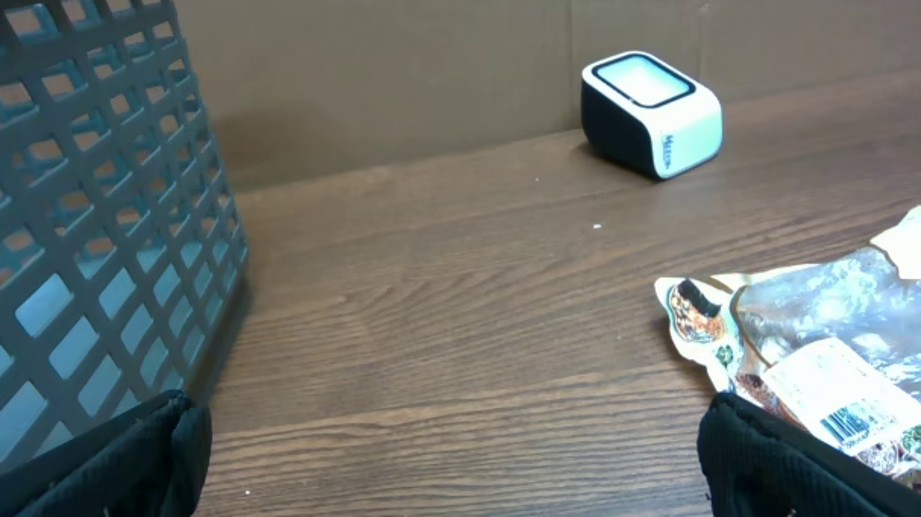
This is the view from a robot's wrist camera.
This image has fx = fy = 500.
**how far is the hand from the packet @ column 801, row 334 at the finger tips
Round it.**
Approximately 24 centimetres.

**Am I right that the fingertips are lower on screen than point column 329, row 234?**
Yes.

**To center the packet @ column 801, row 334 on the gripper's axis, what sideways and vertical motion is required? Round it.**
19 centimetres to the right / 8 centimetres down.

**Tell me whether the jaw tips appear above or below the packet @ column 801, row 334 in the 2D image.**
Below.

